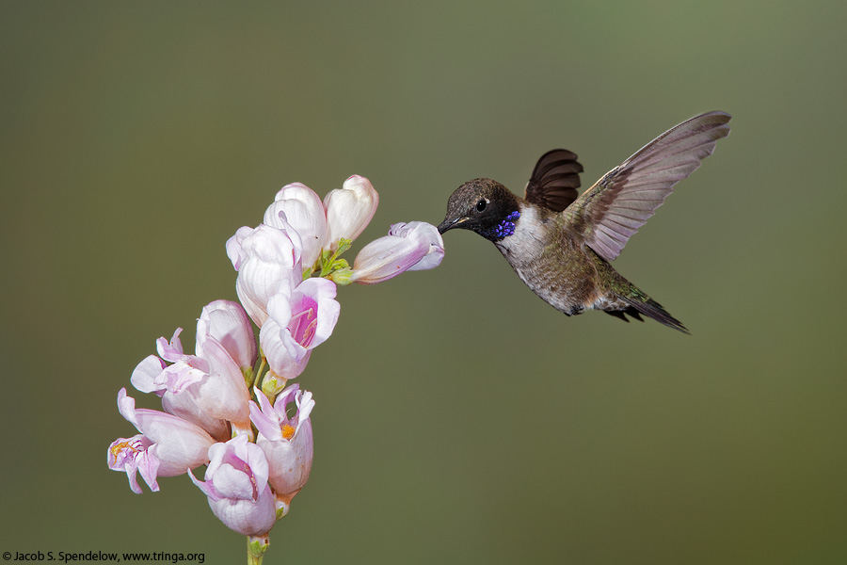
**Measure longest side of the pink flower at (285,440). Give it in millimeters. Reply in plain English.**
My estimate is 27 mm.

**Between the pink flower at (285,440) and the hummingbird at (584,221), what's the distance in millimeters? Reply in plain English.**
~149 mm

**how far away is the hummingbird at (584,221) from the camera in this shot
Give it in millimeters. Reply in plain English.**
368 mm or so.

